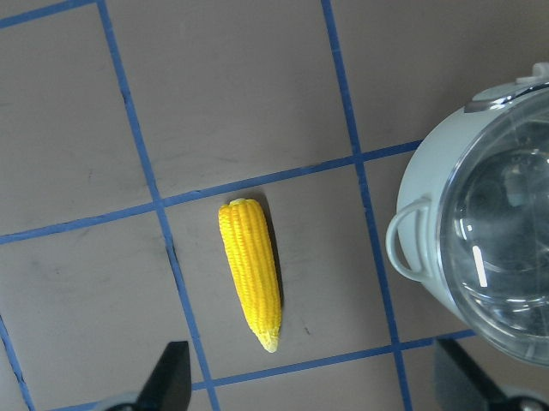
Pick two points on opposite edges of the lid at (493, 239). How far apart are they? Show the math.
True span ≈ 18.8 cm
Opposite edges: (493, 122), (493, 342)
Span in the image = 342 − 122 = 220 px
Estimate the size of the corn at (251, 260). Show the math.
True span ≈ 18.6 cm
Opposite edges: (236, 199), (274, 351)
Span in the image = √((274 − 236)² + (351 − 199)²) = 157 px
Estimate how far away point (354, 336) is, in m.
0.49
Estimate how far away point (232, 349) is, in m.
0.50
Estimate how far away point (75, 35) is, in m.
0.44
